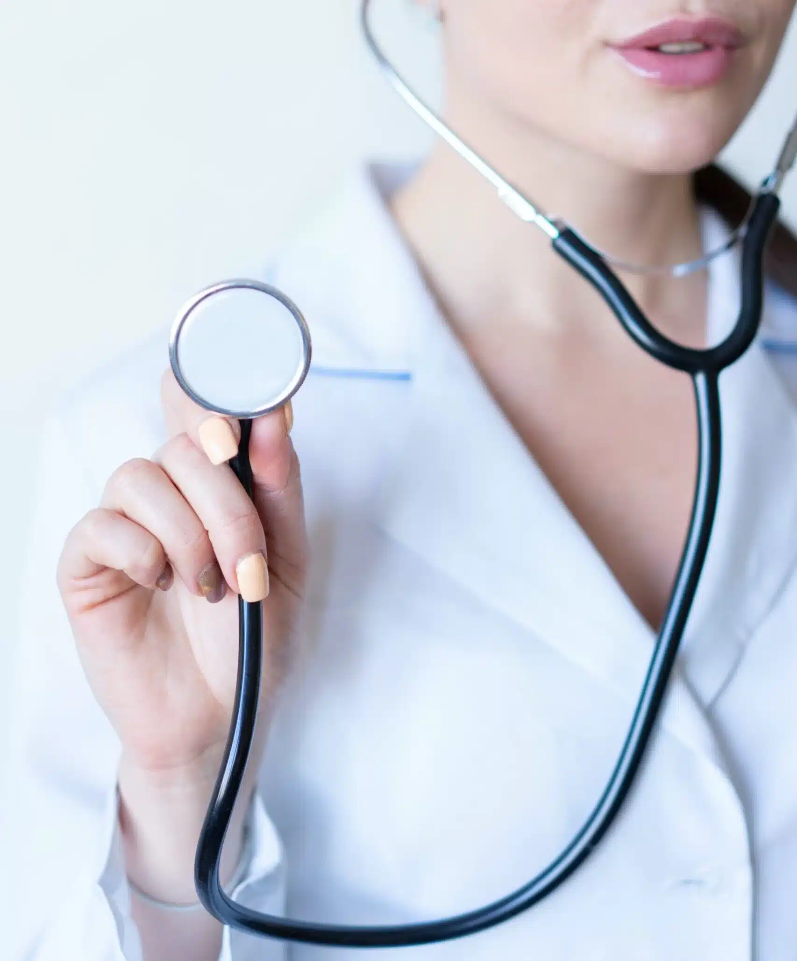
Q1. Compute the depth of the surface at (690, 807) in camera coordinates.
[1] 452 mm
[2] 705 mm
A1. [2]

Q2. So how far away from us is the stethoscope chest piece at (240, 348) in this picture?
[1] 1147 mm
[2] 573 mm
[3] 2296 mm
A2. [2]

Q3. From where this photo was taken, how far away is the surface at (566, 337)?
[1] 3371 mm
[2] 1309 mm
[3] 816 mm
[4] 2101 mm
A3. [3]

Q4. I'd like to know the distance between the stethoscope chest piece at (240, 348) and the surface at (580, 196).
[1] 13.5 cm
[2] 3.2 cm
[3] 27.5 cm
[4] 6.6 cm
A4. [3]

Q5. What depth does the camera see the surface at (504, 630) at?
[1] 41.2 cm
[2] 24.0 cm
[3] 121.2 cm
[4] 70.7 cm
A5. [4]

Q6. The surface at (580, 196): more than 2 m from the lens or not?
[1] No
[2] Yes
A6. [1]

